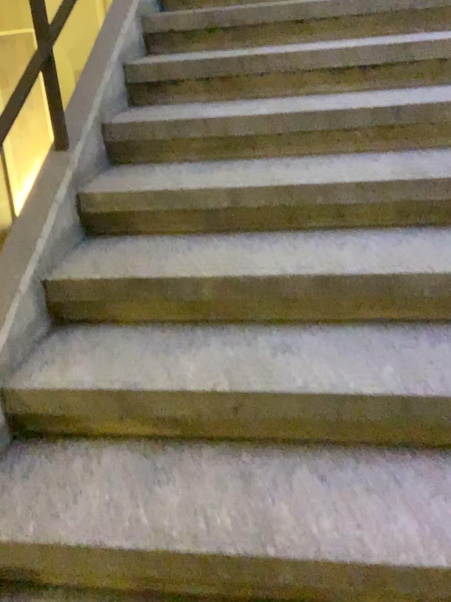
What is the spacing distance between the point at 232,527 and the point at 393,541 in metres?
0.30

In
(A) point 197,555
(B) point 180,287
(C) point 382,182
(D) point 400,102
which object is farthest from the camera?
(D) point 400,102

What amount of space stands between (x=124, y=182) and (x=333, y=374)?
0.93 metres

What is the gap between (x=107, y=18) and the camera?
2.78 metres

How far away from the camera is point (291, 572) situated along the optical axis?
1440mm

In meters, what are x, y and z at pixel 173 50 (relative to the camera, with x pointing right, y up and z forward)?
(-0.20, 0.97, 2.80)

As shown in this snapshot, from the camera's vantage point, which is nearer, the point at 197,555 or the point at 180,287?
the point at 197,555

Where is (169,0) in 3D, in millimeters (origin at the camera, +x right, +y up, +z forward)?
(-240, 1299, 3114)

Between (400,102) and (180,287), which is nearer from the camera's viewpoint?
(180,287)

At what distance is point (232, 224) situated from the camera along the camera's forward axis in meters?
2.19

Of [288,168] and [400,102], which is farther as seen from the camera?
[400,102]

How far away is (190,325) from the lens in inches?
77.0

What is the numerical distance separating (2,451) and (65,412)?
0.55 ft

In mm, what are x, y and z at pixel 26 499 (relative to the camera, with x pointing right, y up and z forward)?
(-421, -419, 1591)

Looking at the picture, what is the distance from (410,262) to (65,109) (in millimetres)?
1258

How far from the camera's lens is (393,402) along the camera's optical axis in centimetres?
166

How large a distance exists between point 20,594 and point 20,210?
1.01m

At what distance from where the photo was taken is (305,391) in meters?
1.68

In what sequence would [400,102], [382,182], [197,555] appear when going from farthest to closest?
[400,102] > [382,182] > [197,555]

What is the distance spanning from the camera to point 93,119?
245 cm

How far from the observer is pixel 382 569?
54.5 inches

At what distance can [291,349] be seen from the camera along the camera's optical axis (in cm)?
179

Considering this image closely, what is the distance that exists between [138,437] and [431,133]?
1.28 meters
